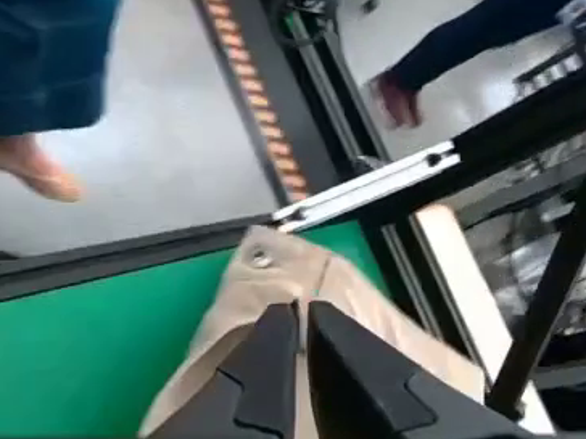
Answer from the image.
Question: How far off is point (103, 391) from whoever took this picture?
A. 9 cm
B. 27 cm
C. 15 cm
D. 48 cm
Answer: B

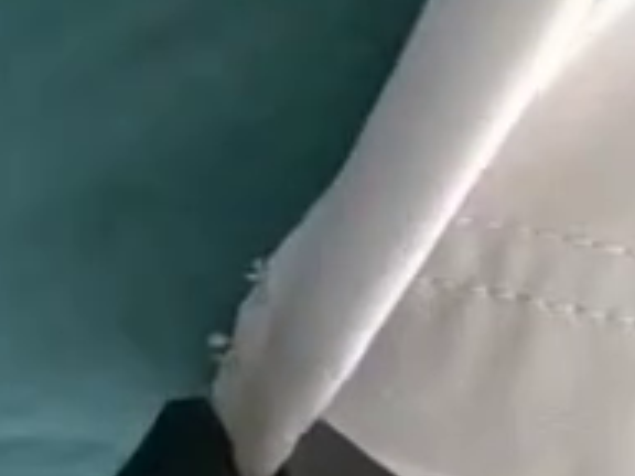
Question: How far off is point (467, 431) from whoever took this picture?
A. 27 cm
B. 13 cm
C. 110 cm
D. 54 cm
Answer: B

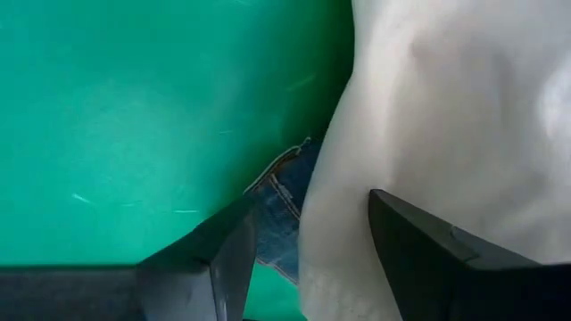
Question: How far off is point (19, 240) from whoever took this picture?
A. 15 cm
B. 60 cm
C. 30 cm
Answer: A

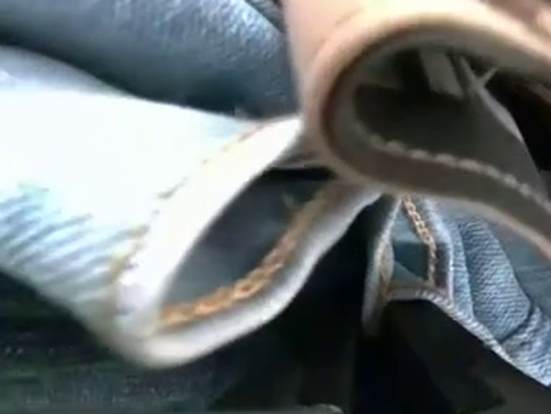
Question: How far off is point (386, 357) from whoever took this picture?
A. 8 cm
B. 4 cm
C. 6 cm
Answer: A

